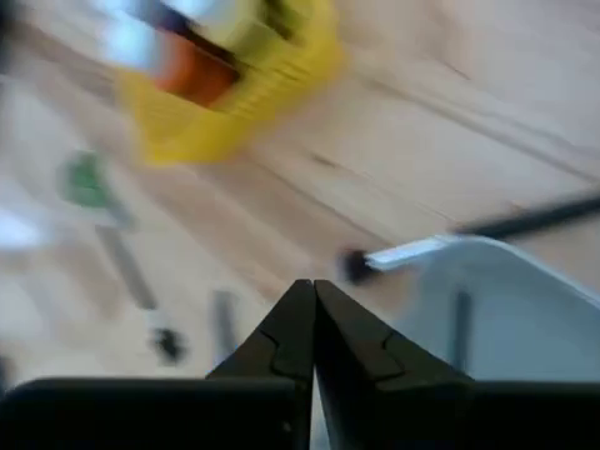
So how far away from us is the point at (558,140) in this picture? Roughly 20.3 cm.
the point at (330,105) or the point at (500,340) nearer to camera The point at (500,340).
What is the distance between the camera and the point at (0,30)? Roughly 50.1 cm.
Which one is farther, camera-wise: the point at (566,131) or the point at (200,194)? The point at (200,194).
